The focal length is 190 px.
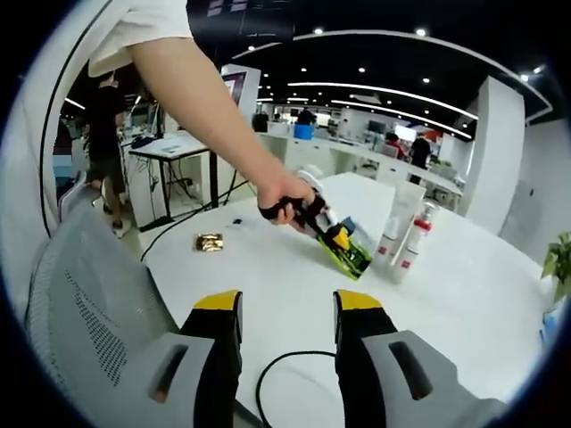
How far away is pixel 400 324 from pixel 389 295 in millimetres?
66

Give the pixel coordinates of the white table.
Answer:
(464,294)

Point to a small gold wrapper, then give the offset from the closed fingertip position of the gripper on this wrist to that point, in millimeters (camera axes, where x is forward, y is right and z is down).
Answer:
(209, 241), offset (246, -177, 10)

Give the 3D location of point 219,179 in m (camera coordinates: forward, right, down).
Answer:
(2.067, -0.778, -0.356)

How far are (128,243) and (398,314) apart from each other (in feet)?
6.502

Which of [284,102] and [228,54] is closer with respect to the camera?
[228,54]

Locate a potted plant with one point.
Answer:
(558,259)

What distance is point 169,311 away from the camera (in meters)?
0.207

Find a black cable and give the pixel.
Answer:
(259, 384)

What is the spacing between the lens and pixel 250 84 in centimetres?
403.7

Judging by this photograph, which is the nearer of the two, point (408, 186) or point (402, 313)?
point (402, 313)

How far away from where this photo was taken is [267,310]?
247 millimetres

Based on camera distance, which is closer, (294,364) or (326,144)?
(294,364)

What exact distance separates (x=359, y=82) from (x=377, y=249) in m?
5.504

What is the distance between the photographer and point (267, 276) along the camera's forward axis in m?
0.311

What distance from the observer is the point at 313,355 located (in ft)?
0.612

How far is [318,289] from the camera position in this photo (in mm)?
296

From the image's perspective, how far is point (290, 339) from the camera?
207 mm

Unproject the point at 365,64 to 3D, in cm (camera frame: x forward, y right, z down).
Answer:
(298.3, 172.9, -323.7)

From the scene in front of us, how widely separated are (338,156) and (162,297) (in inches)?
123.37

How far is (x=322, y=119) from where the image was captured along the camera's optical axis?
204.51 inches
